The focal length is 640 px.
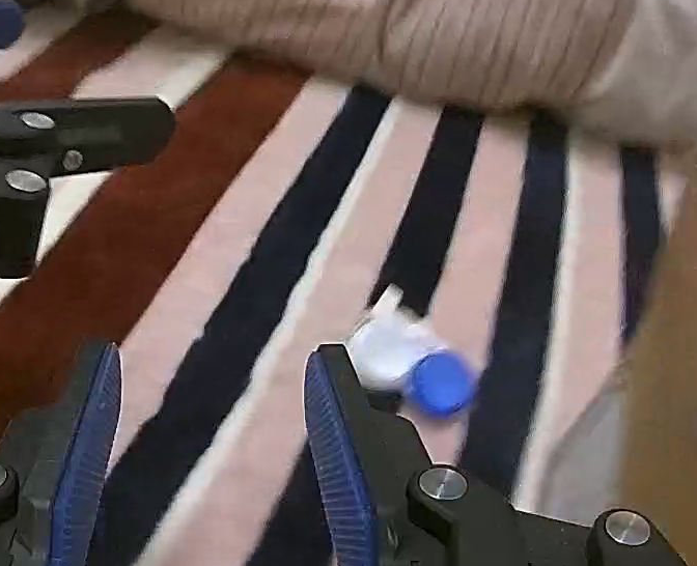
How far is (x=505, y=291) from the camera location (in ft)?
1.15

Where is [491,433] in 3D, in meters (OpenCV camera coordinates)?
(0.070, 0.072, 0.297)

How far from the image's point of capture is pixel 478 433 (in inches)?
11.68

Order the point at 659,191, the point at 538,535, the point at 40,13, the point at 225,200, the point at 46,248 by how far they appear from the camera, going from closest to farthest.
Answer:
the point at 538,535 < the point at 46,248 < the point at 225,200 < the point at 659,191 < the point at 40,13

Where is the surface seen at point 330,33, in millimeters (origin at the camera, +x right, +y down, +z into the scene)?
(-9, -180, 442)

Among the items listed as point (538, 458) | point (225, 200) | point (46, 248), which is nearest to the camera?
point (538, 458)

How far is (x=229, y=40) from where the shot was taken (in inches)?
18.70

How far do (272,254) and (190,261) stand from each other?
0.150 ft

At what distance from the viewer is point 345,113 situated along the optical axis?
1.474 ft

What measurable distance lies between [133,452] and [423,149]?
0.27 metres

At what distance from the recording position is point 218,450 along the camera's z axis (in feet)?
0.92

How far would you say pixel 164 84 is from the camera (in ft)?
1.48

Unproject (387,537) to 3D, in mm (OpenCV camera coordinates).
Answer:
(6, 33, 79)

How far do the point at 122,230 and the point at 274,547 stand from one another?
0.20 m

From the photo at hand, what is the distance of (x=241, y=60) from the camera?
1.584ft

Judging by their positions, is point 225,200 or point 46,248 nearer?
point 46,248

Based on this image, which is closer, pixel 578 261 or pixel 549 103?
pixel 578 261

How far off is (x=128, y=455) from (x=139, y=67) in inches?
12.67

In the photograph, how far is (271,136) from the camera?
42.2 centimetres

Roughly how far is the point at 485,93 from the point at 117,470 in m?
0.35

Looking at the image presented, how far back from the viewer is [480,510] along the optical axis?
81mm

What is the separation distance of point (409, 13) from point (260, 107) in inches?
5.11

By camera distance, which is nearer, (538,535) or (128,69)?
(538,535)
